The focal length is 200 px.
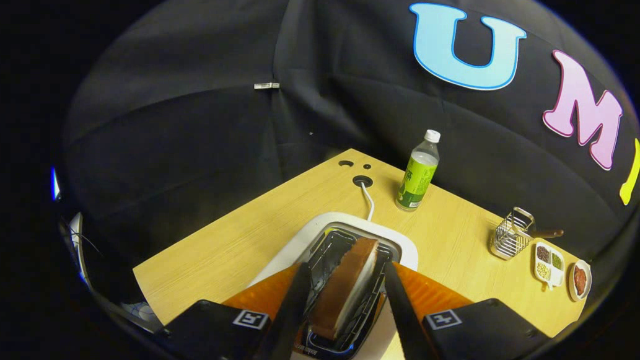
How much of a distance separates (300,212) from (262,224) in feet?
0.306

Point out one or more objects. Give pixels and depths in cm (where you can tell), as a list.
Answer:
- wire rack (512,233)
- toaster (404,254): 16.5 cm
- bench (229,246): 36.7 cm
- bottle (419,172): 39.1 cm

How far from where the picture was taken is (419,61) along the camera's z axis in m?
0.428

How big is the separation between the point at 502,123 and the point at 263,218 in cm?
66.8

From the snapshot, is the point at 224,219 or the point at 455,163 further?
the point at 455,163

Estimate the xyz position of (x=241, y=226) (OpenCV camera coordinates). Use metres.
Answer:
(-0.176, 0.114, 0.417)

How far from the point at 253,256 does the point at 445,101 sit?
2.085ft

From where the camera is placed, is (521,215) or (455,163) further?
(455,163)

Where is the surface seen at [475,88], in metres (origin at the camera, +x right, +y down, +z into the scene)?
(0.391, -0.288, 0.363)

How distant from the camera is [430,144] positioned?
1.195 feet

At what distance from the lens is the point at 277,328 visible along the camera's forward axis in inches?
2.46

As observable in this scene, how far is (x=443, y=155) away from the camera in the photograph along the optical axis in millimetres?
528

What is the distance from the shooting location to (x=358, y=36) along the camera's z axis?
0.493 meters

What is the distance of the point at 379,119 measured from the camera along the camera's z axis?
62.1cm

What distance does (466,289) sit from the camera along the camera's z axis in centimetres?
25.8

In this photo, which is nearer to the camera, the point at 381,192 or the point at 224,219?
the point at 224,219

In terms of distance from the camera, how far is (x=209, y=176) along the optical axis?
689mm

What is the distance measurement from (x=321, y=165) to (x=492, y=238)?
21.75 inches
